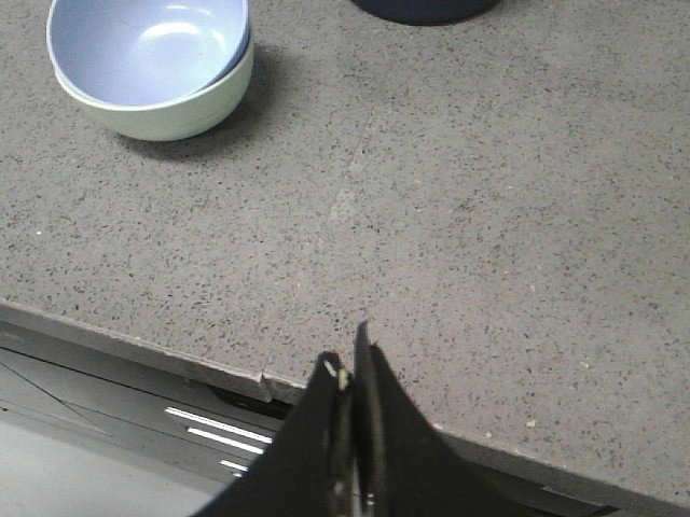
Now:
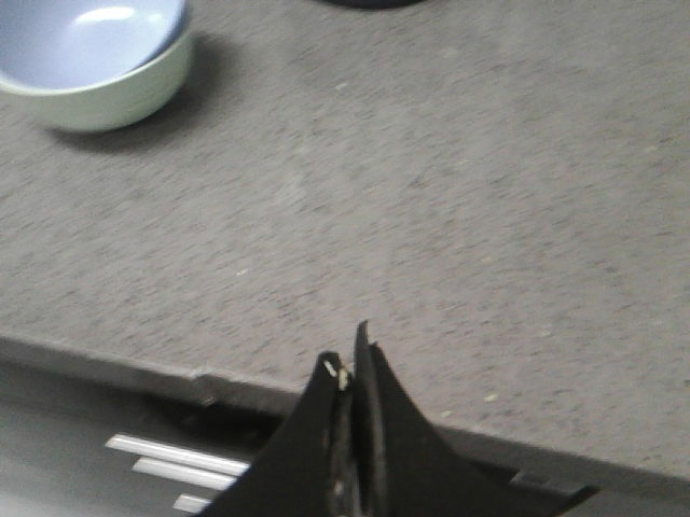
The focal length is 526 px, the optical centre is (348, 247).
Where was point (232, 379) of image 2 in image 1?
[292, 385]
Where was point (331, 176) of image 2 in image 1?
[384, 194]
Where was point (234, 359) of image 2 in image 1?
[291, 369]
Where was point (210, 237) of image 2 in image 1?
[269, 249]
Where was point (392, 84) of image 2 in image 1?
[445, 103]
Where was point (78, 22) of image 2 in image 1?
[146, 33]
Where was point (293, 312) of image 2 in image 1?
[346, 328]
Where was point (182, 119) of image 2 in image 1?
[243, 130]
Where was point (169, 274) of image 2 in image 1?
[231, 283]
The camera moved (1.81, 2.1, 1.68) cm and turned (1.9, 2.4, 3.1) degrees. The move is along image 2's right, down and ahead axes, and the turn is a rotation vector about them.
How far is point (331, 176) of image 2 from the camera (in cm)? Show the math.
Same point in image 1: (384, 194)
Lens distortion: small
Without the rotation = (384, 194) rotated by (-1.9, -2.4, -3.1) degrees = (359, 210)
Parallax in y = 210 - 176 = 34 px
Pixels from centre = 210 - 247 = -37 px
Depth = (focal length · move down - pixels from centre · move ahead) / parallax = (526 · 2.1 - (-37) · 1.68) / 34 = (1104.6 - (-62.16)) / 34 = 1166.76 / 34 = 34.3 cm
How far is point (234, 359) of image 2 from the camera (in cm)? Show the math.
Same point in image 1: (291, 369)
Lens distortion: small
Without the rotation = (291, 369) rotated by (-1.9, -2.4, -3.1) degrees = (275, 392)
Parallax in x = 275 - 234 = 41 px
Pixels from centre = 275 - 348 = -73 px
Depth = (focal length · move right - pixels from centre · move ahead) / parallax = (526 · 1.81 - (-73) · 1.68) / 41 = (952.06 - (-122.64)) / 41 = 1074.7 / 41 = 26.2 cm
